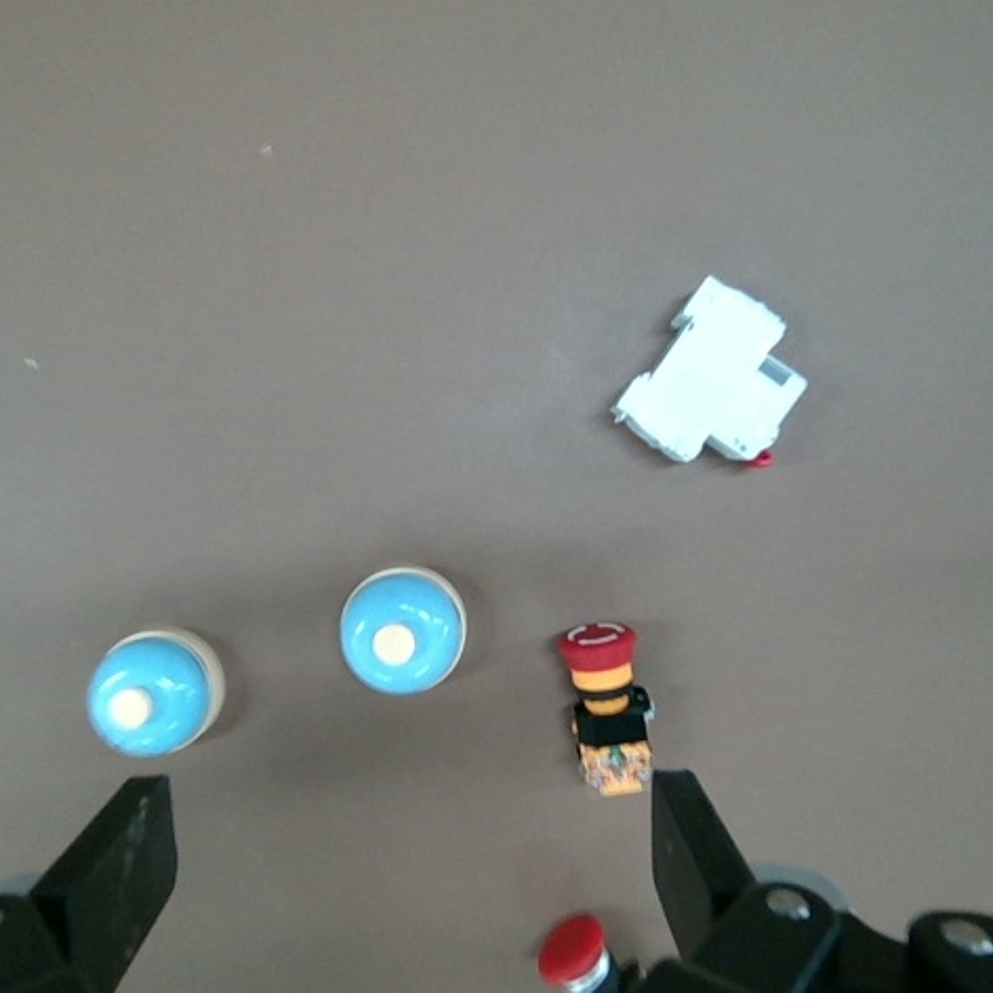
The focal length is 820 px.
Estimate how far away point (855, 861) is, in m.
0.413
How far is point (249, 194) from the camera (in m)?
0.417
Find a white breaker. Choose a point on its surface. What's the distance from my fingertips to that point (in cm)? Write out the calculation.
Where the fingertips would meet: pixel (411, 787), depth ≈ 16.4 cm
White breaker: pixel (712, 371), depth ≈ 37.5 cm
Forward = object depth − fingertip depth = 37.5 − 16.4 = 21.1 cm
Right of the fingertips ≈ 12.4 cm
Down from the fingertips ≈ -11.5 cm
Straight-line distance = √(forward² + right² + down²) = √(21.1² + 12.4² + (-11.5)²) = 27.0 cm
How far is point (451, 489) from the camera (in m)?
0.418
